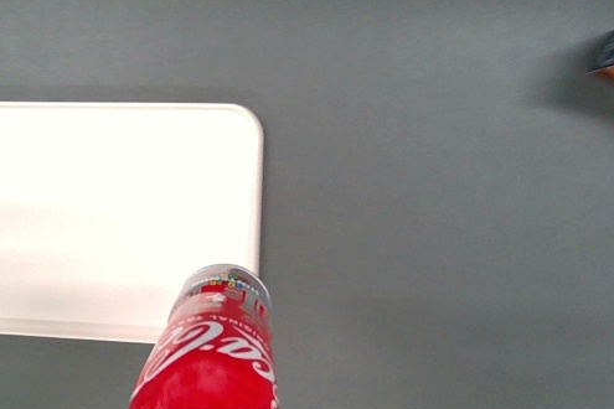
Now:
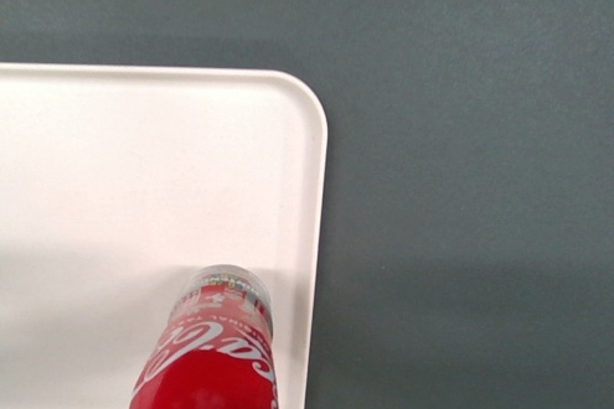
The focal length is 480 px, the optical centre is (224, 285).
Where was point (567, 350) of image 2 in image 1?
[417, 268]
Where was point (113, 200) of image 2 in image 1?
[145, 177]
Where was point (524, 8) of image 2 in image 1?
[370, 67]
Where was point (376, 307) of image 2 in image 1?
[298, 241]
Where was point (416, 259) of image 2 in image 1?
[320, 211]
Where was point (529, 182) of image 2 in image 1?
[383, 165]
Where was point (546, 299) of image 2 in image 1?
[401, 235]
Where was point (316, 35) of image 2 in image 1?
[256, 84]
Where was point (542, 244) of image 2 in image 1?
[395, 202]
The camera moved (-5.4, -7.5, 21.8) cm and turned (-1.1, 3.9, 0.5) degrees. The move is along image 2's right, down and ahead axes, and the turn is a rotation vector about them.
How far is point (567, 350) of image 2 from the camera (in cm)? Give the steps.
Match in image 1: (417, 268)
Lens distortion: small
With the camera's turn undone = (417, 268) rotated by (1.1, -3.9, -0.5) degrees = (380, 258)
Disparity in x = 380 - 567 = -187 px
Pixels from centre = 380 - 224 = 156 px
Depth = (focal length * move right - pixels from centre * move ahead) / disparity = (480 * (-5.4) - 156 * 21.8) / (-187) = (-2592 - 3400.8) / (-187) = -5992.8 / (-187) = 32.0 cm
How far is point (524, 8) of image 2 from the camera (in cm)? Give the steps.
Match in image 1: (370, 67)
Lens distortion: small
With the camera's turn undone = (370, 67) rotated by (1.1, -3.9, -0.5) degrees = (334, 59)
Disparity in x = 334 - 524 = -190 px
Pixels from centre = 334 - 224 = 110 px
Depth = (focal length * move right - pixels from centre * move ahead) / disparity = (480 * (-5.4) - 110 * 21.8) / (-190) = (-2592 - 2398) / (-190) = -4990 / (-190) = 26.3 cm
